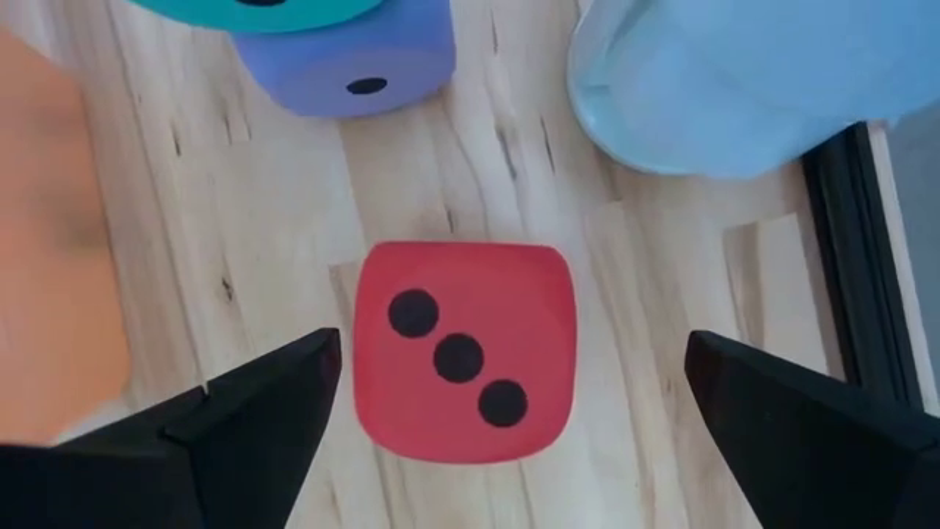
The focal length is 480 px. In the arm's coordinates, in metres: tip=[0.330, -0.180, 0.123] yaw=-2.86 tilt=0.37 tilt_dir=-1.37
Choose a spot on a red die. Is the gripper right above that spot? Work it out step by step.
Red die: at (464, 332)
Spot straight below the gripper: (497, 324)
Error right in the image ≈ -0.011 m
Error up in the image ≈ -0.003 m
Image right, in the arm's axes = (cos(yaw), sin(yaw)) = (cos(-2.86), sin(-2.86)) = (-0.961, -0.278)
Image up, in the arm's axes = (-sin(yaw), cos(yaw)) = (0.278, -0.961)
Move = error right × image right + error up × image up = -0.011 × (-0.961, -0.278) + (-0.003) × (0.278, -0.961) = (0.010, 0.006) m
Goal = tip + move = (0.330, -0.180) + (0.010, 0.006) = (0.340, -0.174) m
Length of the move = √(0.010² + 0.006²) = 0.012 m
Lined up (within 0.02 m)? 0.012 < 0.02, so yes
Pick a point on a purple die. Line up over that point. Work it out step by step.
Purple die: at (350, 68)
Spot straight below the gripper: (497, 324)
Error right in the image ≈ -0.054 m
Error up in the image ≈ 0.096 m
Image right, in the arm's axes = (cos(yaw), sin(yaw)) = (cos(-2.86), sin(-2.86)) = (-0.961, -0.278)
Image up, in the arm's axes = (-sin(yaw), cos(yaw)) = (0.278, -0.961)
Move = error right × image right + error up × image up = -0.054 × (-0.961, -0.278) + 0.096 × (0.278, -0.961) = (0.079, -0.077) m
Goal = tip + move = (0.330, -0.180) + (0.079, -0.077) = (0.409, -0.257) m
Length of the move = √(0.079² + (-0.077)²) = 0.110 m
Lined up to begin with (within 0.02 m)? 0.110 ≥ 0.02, so no
